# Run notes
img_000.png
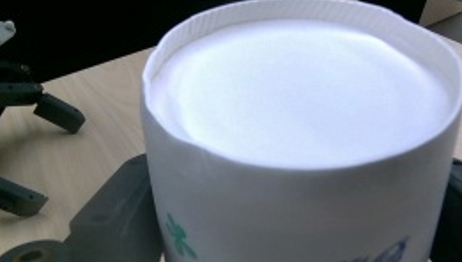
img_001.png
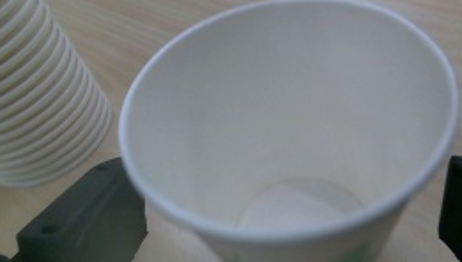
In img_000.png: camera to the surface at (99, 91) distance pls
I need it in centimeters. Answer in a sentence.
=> The distance from the camera to the surface at (99, 91) comes out to 42.6 cm.
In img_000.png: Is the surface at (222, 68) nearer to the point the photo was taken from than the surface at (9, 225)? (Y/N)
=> Y
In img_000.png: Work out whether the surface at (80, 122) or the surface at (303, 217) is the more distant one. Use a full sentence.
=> Between the surface at (80, 122) and the surface at (303, 217), the more distant from the lens is the surface at (80, 122).
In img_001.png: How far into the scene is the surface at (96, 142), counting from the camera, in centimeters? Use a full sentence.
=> The distance between the lens and the surface at (96, 142) is 20.1 cm.
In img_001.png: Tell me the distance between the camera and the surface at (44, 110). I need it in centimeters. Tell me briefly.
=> The camera depth at the surface at (44, 110) is 17.4 cm.
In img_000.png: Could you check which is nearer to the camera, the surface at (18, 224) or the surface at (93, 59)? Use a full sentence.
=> Comparing the surface at (18, 224) with the surface at (93, 59), the nearer to the camera is the surface at (18, 224).
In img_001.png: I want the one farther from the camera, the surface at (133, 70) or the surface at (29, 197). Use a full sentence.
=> Measured from the camera, the farther of the surface at (133, 70) and the surface at (29, 197) is the surface at (133, 70).
